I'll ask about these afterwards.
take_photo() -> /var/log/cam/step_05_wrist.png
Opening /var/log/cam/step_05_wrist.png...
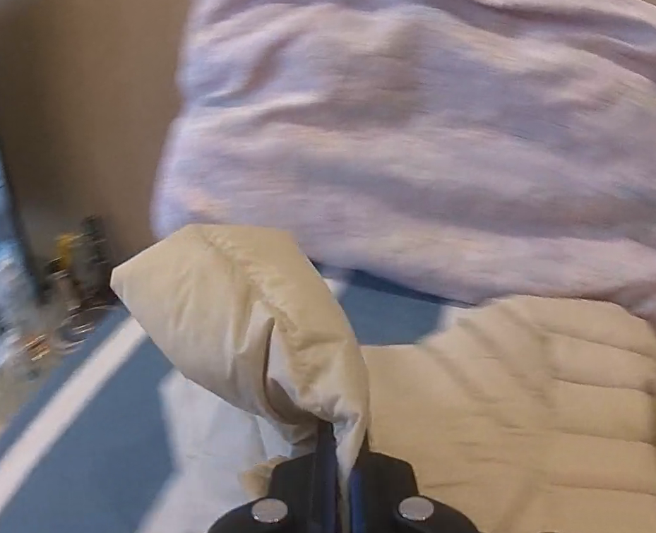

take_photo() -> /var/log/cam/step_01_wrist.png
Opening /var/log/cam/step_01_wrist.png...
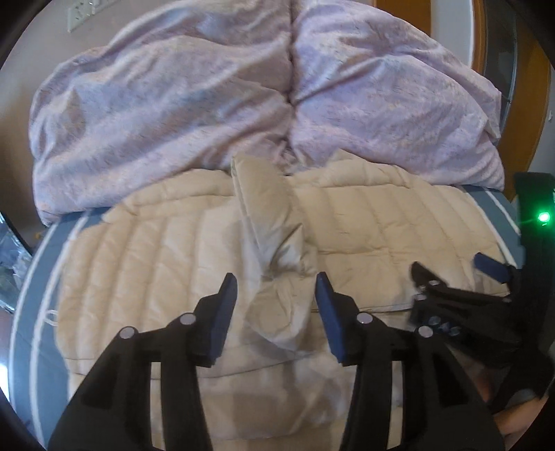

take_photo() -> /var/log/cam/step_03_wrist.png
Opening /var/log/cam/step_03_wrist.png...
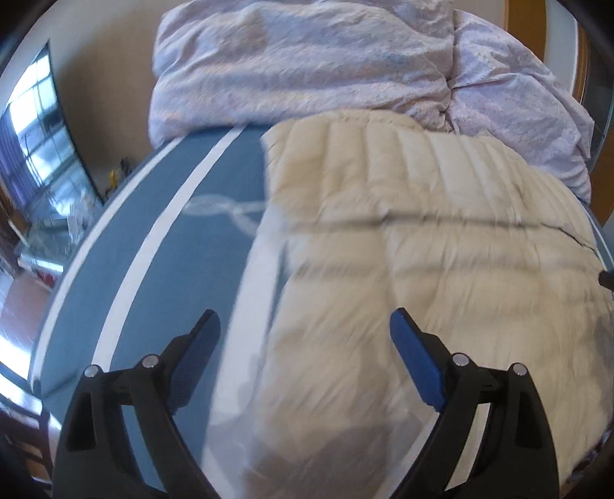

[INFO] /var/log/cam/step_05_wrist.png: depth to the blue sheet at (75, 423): 27.1 centimeters
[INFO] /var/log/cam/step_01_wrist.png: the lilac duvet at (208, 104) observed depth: 26.5 centimeters
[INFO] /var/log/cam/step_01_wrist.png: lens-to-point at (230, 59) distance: 23.1 centimeters
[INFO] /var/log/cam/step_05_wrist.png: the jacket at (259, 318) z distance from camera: 11.3 centimeters
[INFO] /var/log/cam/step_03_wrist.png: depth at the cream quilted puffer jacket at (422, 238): 17.3 centimeters
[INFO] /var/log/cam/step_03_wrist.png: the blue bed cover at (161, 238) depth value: 22.1 centimeters
